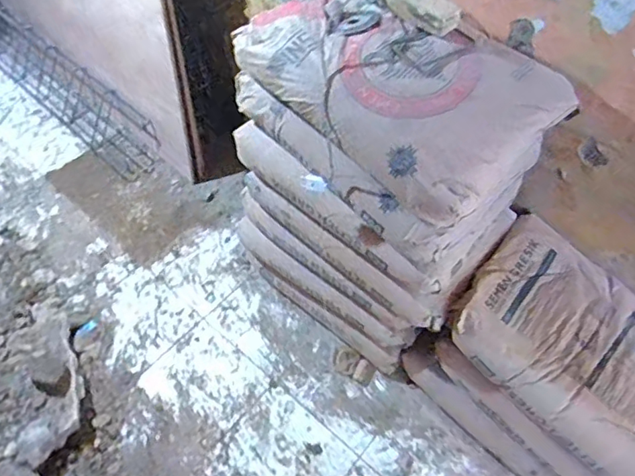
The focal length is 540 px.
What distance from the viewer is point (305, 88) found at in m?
0.97

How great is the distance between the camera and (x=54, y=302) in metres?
1.72

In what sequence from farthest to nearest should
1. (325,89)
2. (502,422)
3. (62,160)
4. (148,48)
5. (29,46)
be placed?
(29,46)
(62,160)
(148,48)
(502,422)
(325,89)

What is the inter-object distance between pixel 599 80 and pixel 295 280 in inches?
36.36

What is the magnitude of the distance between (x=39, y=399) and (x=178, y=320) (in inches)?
16.61

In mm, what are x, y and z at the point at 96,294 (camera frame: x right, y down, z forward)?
(-707, 179, 1755)

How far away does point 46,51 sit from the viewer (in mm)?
2382

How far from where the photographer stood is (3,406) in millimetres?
1402

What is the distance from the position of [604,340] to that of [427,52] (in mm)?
733

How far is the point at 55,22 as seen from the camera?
2.19 m

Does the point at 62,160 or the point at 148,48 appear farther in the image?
the point at 62,160

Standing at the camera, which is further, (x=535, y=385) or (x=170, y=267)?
(x=170, y=267)

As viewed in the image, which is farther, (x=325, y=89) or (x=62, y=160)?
(x=62, y=160)

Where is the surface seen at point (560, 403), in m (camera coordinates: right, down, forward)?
(0.498, 0.338, 1.130)

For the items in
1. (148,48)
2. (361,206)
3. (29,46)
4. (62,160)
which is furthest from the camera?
(29,46)

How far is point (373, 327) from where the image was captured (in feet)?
4.79

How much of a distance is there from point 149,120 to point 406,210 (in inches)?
52.92

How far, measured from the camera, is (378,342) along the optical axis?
1501 millimetres

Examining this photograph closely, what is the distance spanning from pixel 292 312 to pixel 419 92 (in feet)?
3.08

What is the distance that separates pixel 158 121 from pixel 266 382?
1046mm

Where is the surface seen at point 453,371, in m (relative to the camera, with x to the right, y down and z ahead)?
(0.335, 0.328, 1.357)

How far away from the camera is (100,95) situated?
2255mm

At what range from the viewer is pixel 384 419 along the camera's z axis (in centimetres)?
149.5
